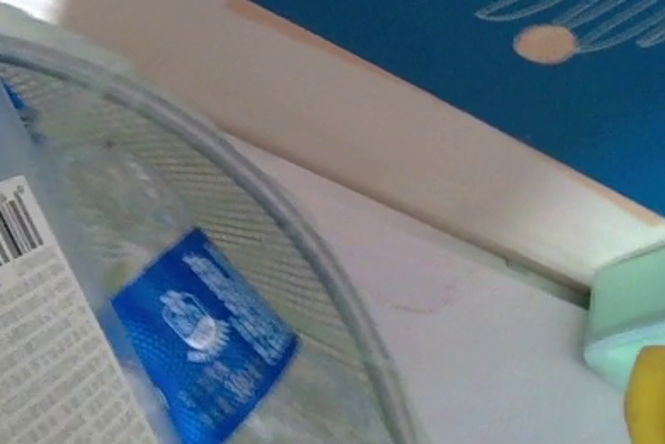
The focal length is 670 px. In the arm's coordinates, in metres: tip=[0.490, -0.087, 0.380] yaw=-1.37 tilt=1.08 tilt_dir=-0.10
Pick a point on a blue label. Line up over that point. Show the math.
Blue label: pixel (201, 341)
Where the gripper would land: (145, 441)
Error right in the image ≈ 0.006 m
Error up in the image ≈ 0.020 m
Image right, in the arm's axes = (cos(yaw), sin(yaw)) = (cos(-1.37), sin(-1.37)) = (0.199, -0.980)
Image up, in the arm's axes = (-sin(yaw), cos(yaw)) = (0.980, 0.199)
Move = error right × image right + error up × image up = 0.006 × (0.199, -0.980) + 0.020 × (0.980, 0.199) = (0.021, -0.002) m
Goal = tip + move = (0.490, -0.087) + (0.021, -0.002) = (0.511, -0.089) m
Length of the move = √(0.021² + (-0.002)²) = 0.021 m
Already lined up (within 0.02 m)? 0.021 ≥ 0.02, so no
